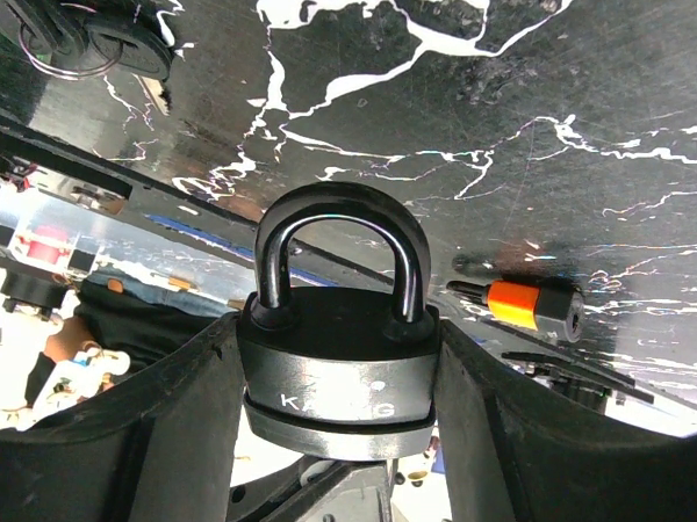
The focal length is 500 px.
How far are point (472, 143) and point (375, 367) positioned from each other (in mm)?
70

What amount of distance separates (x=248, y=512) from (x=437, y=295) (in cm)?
20.3

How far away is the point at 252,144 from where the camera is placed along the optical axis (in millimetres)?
190

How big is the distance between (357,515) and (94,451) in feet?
0.514

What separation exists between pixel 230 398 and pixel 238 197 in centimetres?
15.7

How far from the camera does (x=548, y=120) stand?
0.125 metres

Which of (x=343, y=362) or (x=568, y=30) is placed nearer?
(x=568, y=30)

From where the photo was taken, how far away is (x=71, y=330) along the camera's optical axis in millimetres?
1088

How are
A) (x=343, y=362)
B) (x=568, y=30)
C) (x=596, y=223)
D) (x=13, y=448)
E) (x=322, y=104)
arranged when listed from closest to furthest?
(x=13, y=448)
(x=568, y=30)
(x=343, y=362)
(x=322, y=104)
(x=596, y=223)

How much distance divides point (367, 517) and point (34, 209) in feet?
1.451

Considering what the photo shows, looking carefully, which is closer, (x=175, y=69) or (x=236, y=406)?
(x=236, y=406)

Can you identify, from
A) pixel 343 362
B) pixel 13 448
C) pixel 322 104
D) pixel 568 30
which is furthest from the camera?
pixel 322 104

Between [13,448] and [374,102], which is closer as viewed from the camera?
[13,448]

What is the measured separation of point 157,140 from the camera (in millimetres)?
214

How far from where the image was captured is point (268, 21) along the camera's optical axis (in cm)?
11.8

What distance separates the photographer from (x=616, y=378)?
0.508m

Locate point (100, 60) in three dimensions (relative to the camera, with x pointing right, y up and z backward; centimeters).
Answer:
(-7.2, 5.9, -14.6)

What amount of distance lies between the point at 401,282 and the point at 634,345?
0.292 meters

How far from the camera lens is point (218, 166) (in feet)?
0.733

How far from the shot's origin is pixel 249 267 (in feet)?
1.468

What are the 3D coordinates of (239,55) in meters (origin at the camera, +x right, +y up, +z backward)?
(-0.029, 0.055, -0.134)

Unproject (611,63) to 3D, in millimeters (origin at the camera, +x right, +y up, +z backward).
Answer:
(53, 40, -101)

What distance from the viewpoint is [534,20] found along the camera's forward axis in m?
0.096
